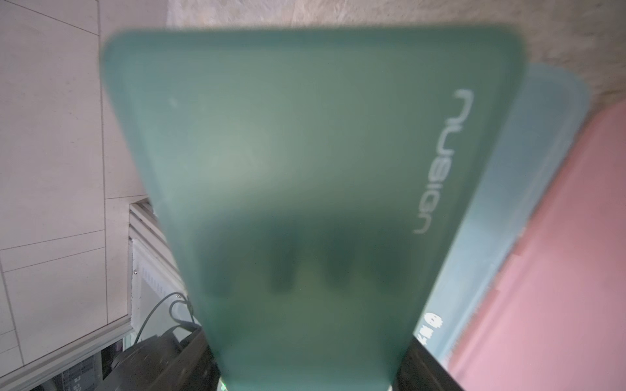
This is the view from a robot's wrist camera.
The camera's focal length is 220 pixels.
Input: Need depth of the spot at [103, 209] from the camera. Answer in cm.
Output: 40.6
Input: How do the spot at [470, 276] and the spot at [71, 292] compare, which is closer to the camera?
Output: spot at [470, 276]
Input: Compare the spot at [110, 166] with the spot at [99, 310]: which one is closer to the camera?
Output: spot at [110, 166]
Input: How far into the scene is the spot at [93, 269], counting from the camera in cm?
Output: 43.9
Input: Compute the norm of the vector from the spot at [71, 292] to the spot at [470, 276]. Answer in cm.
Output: 63.9
